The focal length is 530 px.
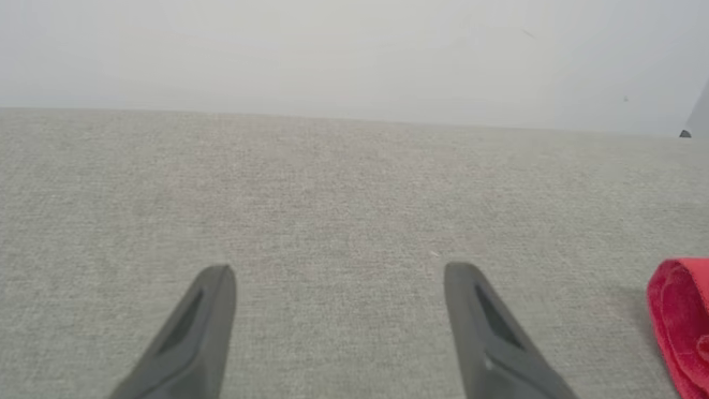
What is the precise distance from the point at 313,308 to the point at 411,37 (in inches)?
17.53

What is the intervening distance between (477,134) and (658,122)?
1.404 feet

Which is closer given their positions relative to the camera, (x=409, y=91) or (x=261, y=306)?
(x=261, y=306)

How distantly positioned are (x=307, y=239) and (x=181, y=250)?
2.17 inches

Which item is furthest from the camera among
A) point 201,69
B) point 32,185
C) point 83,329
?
point 201,69

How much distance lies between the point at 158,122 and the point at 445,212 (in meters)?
0.195

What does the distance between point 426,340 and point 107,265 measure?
13.3cm

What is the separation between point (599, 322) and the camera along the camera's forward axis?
0.213 metres

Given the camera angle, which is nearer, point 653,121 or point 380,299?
point 380,299

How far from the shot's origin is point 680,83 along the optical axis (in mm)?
651

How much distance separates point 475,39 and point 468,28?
0.62 inches

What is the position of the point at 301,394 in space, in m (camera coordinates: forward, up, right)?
(0.171, -0.065, -0.017)

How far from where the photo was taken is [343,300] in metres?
0.208

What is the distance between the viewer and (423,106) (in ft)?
2.064

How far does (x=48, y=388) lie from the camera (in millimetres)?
164

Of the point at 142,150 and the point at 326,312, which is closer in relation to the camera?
the point at 326,312

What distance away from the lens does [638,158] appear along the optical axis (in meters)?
0.368

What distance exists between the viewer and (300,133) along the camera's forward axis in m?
0.345

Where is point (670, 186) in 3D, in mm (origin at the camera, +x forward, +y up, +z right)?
(327, 8, 199)

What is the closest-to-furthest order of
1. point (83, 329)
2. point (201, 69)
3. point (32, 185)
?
point (83, 329) → point (32, 185) → point (201, 69)

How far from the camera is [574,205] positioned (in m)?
0.290

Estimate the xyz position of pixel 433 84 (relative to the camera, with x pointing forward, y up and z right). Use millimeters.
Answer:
(614, 133, 92)

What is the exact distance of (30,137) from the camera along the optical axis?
0.306m
